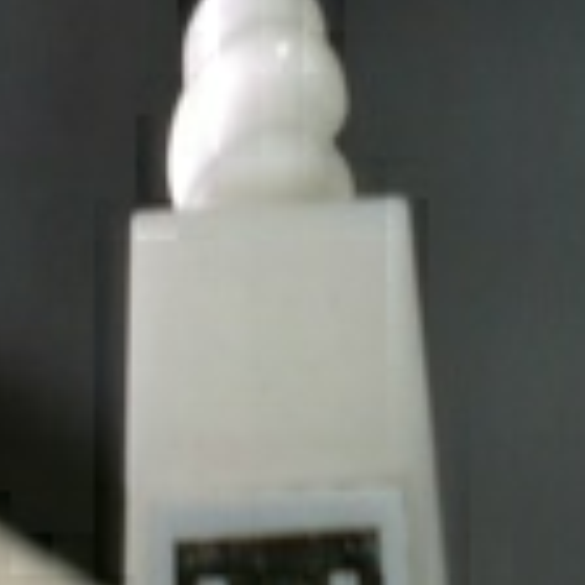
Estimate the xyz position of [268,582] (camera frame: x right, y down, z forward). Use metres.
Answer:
(-0.002, 0.015, 0.073)

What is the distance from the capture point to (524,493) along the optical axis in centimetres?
19.0

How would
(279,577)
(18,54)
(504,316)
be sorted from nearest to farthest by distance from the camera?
(279,577) < (18,54) < (504,316)

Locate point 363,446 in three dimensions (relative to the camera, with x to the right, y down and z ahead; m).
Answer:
(0.007, 0.008, 0.077)

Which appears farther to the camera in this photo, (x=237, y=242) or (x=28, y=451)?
(x=28, y=451)

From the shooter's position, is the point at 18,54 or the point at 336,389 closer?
the point at 336,389

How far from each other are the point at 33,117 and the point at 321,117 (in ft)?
0.296

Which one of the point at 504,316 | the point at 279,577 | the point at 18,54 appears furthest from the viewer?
the point at 504,316

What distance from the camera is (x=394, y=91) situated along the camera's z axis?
17.6cm

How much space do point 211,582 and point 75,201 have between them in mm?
107

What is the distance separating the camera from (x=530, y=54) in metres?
0.179

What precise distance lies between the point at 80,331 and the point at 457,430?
8.4 cm

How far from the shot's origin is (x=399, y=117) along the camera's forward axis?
0.177 m

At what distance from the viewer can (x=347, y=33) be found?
0.173m

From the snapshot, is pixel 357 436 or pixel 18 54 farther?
pixel 18 54

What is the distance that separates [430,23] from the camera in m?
0.176

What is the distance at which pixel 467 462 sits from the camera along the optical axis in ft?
0.615

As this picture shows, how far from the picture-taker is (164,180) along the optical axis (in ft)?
0.561

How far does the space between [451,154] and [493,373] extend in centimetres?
2.9

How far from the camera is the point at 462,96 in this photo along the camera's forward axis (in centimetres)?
17.8

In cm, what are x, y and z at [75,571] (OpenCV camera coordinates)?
(-4.8, 3.5, 17.8)
